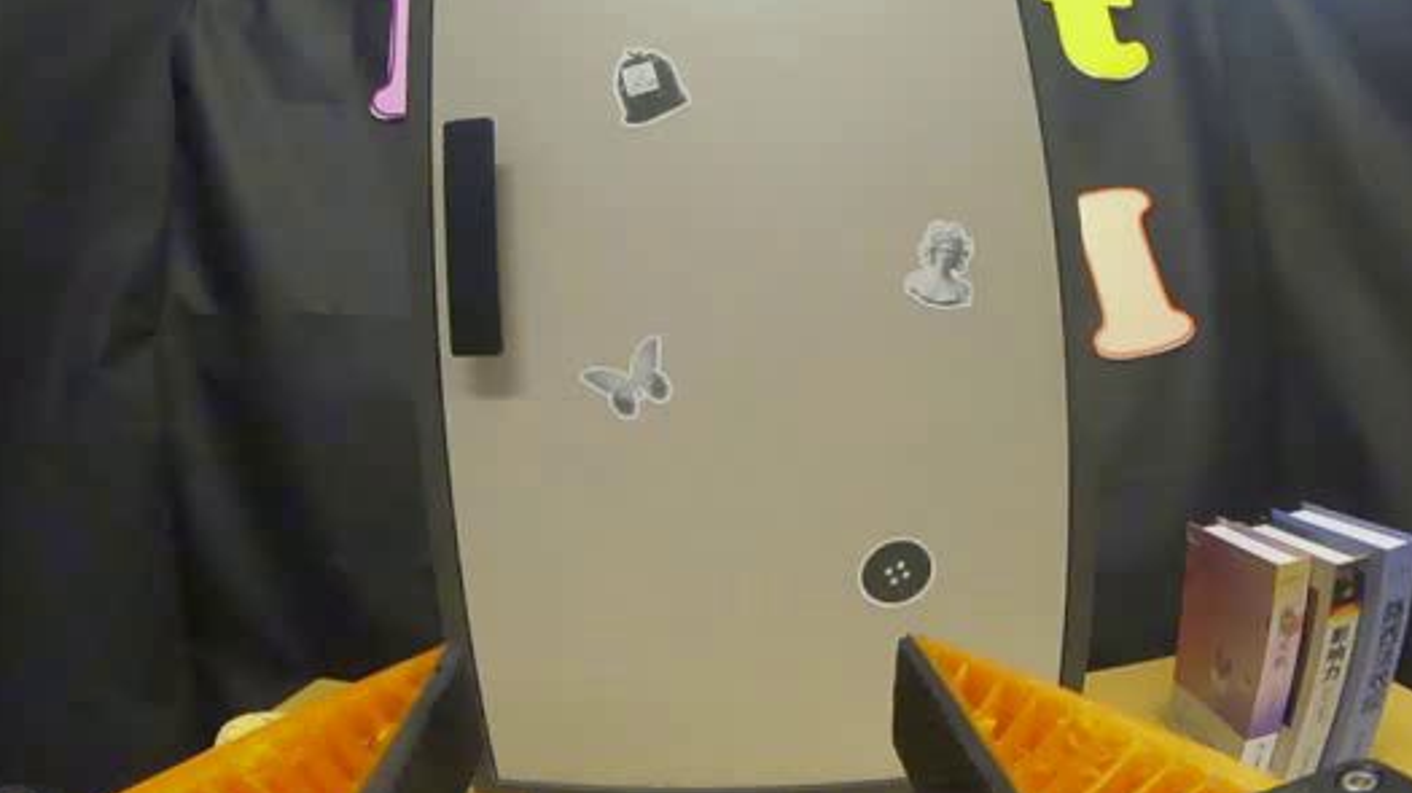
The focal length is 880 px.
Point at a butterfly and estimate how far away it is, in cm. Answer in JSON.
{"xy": [633, 383], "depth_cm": 47.7}
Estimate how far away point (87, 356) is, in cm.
95.4
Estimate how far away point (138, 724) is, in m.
0.866
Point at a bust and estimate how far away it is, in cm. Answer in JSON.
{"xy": [942, 267], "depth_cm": 47.8}
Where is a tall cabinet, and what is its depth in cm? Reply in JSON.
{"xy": [738, 275], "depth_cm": 48.0}
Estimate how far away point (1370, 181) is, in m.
1.032
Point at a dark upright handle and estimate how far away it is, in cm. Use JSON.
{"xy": [474, 240], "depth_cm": 45.5}
